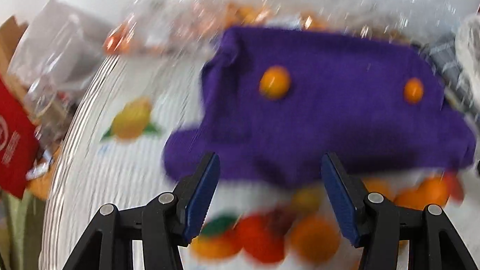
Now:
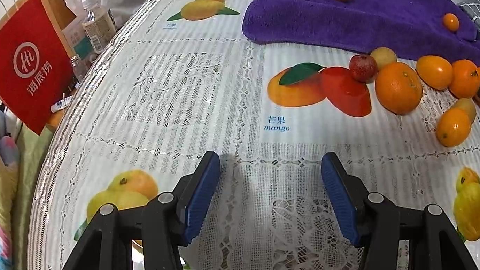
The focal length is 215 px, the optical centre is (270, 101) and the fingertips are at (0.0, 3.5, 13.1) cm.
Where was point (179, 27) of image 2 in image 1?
[111, 151]
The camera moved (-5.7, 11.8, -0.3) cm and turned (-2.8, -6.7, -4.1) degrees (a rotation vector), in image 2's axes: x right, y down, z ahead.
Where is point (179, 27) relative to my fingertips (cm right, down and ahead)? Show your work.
Match in image 1: (111, 151)
Lens distortion: too large to triangulate
Depth ≈ 21.3 cm
Right of the camera ≈ -10.1 cm
Down from the camera ≈ -8.3 cm
Offset = (right, down, depth) − fingertips = (-10.1, -8.3, 21.3) − (0.0, 3.5, 13.1) = (-10.1, -11.8, 8.2) cm
Would the fingertips close on that exact spot? no
